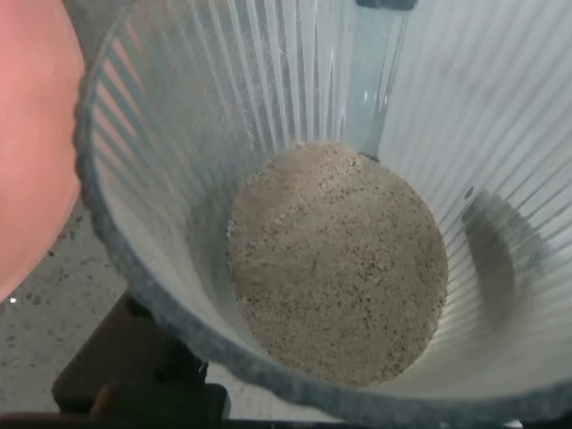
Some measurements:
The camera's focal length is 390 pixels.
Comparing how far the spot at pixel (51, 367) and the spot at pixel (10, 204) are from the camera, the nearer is the spot at pixel (10, 204).
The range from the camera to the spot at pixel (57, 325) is 19.4 cm.
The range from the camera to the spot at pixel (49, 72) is 12.5 cm.
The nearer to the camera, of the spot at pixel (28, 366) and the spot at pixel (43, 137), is the spot at pixel (43, 137).
